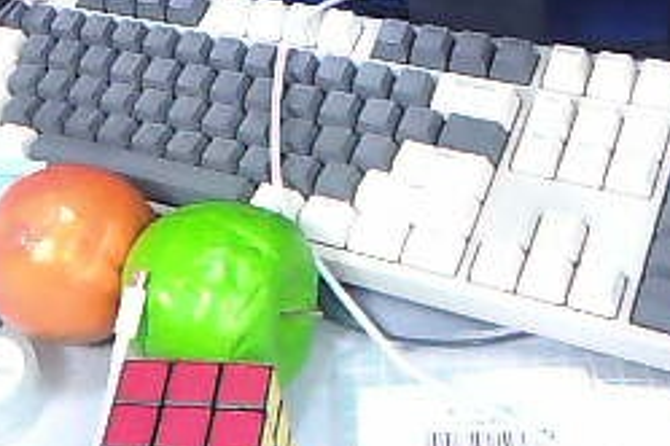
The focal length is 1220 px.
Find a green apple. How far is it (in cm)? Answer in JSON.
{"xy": [232, 278], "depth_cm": 46.0}
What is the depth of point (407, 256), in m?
0.502
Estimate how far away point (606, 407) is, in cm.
46.4
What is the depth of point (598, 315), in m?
0.467
